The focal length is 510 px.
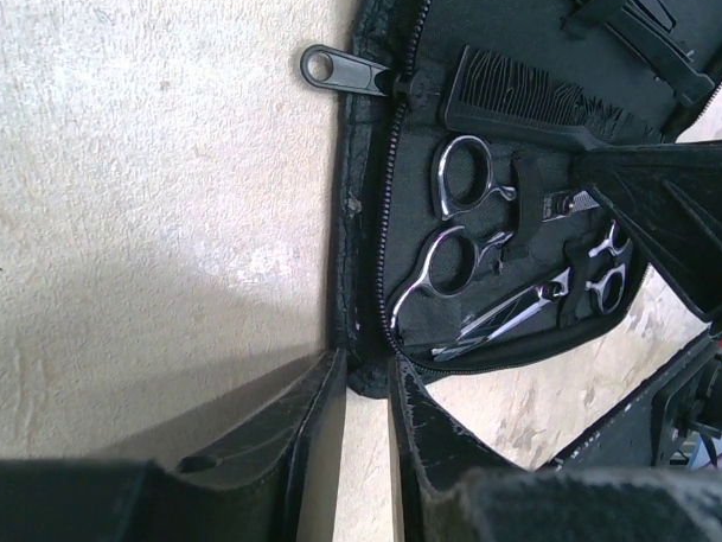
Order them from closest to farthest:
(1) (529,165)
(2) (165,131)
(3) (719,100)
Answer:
(2) (165,131) → (1) (529,165) → (3) (719,100)

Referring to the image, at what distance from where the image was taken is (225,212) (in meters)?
0.127

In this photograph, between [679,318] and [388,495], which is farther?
[679,318]

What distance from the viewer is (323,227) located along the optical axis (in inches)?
5.73

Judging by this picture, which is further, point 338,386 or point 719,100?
point 719,100

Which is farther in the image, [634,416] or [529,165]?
[634,416]

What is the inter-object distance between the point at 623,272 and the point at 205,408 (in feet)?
0.720

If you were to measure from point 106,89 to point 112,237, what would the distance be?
30 mm

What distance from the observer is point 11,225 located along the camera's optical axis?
0.329 feet

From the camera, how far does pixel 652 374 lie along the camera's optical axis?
0.363m

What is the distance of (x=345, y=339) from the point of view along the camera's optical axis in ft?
0.506

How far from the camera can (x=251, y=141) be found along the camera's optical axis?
0.416 ft

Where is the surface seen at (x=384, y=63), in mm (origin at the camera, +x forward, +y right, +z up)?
(138, 7, 56)

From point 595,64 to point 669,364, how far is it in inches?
11.24

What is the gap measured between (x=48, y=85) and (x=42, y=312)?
0.044m

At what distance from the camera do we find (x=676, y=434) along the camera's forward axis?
0.390m

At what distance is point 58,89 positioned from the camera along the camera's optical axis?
0.100 meters

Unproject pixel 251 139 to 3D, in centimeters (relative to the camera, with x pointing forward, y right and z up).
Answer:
(12.7, -2.6, 3.2)

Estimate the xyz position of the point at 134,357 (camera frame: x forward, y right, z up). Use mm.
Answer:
(120, -52, -20)

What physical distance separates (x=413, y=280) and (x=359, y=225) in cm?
2.7

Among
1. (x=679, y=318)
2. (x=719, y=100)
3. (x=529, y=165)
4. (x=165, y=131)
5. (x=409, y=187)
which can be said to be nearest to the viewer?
(x=165, y=131)

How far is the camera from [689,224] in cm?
18.6

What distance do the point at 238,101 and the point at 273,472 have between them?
88 mm
